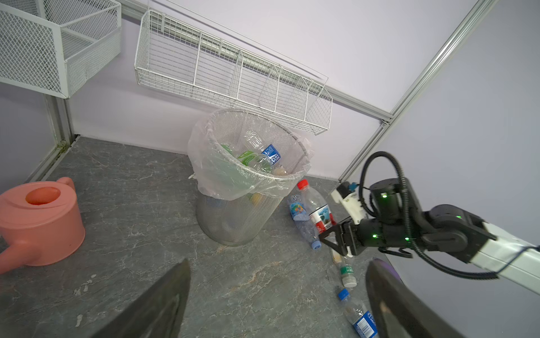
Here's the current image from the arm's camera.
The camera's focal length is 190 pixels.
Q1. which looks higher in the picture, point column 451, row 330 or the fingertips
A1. the fingertips

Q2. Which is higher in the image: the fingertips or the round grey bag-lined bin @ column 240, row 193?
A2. the round grey bag-lined bin @ column 240, row 193

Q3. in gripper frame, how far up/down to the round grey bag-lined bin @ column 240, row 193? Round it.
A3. down by 0.12 m

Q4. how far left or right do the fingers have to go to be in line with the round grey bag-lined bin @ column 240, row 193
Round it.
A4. left by 0.06 m

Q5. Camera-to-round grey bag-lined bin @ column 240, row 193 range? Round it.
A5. approx. 0.37 m

